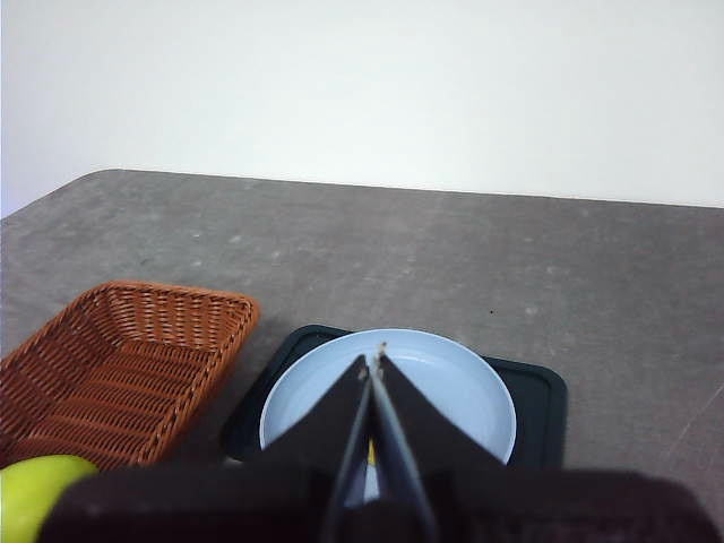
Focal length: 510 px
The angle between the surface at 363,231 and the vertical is 90 deg.
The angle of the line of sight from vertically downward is 56 deg.
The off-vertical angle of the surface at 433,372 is 68 deg.
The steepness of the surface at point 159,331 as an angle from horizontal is 75 deg.
